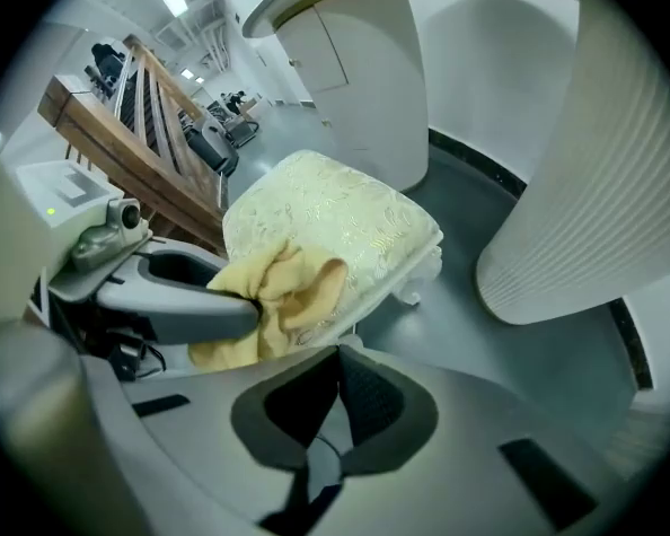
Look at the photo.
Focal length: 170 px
Q: Which is further off, point (275,334) or point (289,148)?
A: Point (289,148), I'd say.
Q: Which is further off, point (197,205) or point (226,228)?
A: Point (197,205), I'd say.
Q: Which is further off, point (400,379) or point (234,129)?
A: Point (234,129), I'd say.
Q: Please tell me the depth of point (223,288) as seen from the camera. No need to be exact.
A: About 10 cm from the camera.
Q: Quick check: how far is point (400,379) from point (197,205)? No need to be exact.
A: roughly 98 cm
Q: What is the Euclidean distance between point (223,288) and point (275,334)? No need to be exact.
A: ~5 cm
